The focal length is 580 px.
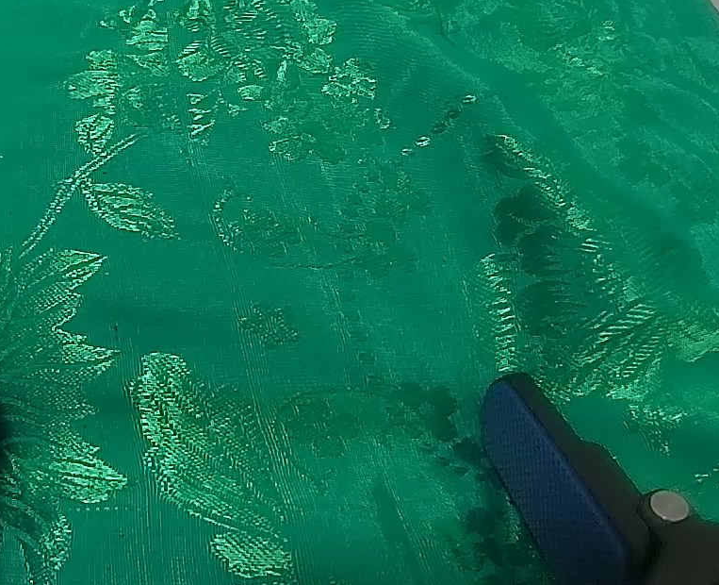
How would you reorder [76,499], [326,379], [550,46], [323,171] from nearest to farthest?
1. [76,499]
2. [326,379]
3. [323,171]
4. [550,46]

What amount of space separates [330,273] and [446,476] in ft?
0.167

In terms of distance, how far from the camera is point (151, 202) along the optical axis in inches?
5.27

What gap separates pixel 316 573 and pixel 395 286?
0.206 feet

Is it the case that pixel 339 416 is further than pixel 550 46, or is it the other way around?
pixel 550 46

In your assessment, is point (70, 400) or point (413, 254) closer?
point (70, 400)

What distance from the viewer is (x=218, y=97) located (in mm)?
157

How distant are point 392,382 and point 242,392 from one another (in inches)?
1.17

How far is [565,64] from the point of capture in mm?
179

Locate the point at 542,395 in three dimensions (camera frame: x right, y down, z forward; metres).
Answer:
(0.034, 0.019, 0.101)

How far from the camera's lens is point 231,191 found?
0.138 meters

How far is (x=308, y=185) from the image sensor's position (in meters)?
0.142

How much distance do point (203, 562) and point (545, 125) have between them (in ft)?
0.457

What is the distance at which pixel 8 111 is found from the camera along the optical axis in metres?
0.146

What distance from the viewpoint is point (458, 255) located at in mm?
134

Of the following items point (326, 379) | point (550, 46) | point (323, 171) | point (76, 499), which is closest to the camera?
point (76, 499)

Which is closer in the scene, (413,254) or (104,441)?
(104,441)

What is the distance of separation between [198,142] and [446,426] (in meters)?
0.095

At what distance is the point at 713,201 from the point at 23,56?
0.745ft

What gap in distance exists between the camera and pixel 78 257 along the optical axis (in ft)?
0.403

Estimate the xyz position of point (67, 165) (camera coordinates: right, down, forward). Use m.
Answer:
(-0.077, -0.033, 0.137)

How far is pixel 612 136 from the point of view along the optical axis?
159 mm

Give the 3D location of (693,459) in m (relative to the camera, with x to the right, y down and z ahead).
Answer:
(0.075, 0.038, 0.110)
